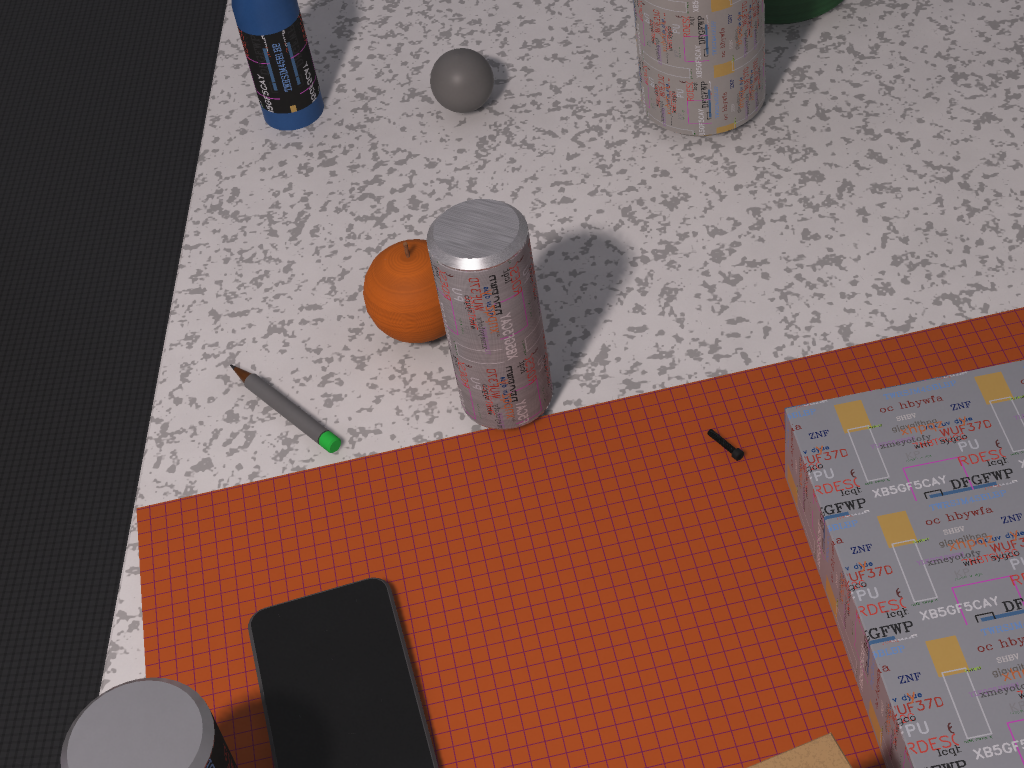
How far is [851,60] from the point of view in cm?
116.1

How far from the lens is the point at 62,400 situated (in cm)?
212.7

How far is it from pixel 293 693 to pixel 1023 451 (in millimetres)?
381

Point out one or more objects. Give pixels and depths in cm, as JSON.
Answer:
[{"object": "can", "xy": [491, 312], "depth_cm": 90.3}, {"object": "ball", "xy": [461, 80], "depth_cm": 114.1}]

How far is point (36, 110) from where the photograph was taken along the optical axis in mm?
2526

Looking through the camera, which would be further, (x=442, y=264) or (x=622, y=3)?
(x=622, y=3)

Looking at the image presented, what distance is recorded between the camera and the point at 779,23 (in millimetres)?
1191

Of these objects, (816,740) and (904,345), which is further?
(904,345)

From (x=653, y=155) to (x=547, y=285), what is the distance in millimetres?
131

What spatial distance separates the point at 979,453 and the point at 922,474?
31 millimetres

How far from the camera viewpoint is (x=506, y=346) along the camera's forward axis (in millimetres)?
924

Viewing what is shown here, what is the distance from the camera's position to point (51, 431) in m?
2.095

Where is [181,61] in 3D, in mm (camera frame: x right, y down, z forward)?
(-489, -477, 2563)

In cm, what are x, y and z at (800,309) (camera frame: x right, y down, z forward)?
(16.9, -4.4, 101.5)

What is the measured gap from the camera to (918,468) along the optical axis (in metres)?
0.852

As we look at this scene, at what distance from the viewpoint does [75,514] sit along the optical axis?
6.570 ft

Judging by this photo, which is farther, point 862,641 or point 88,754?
point 862,641

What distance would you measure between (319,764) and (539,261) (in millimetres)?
364
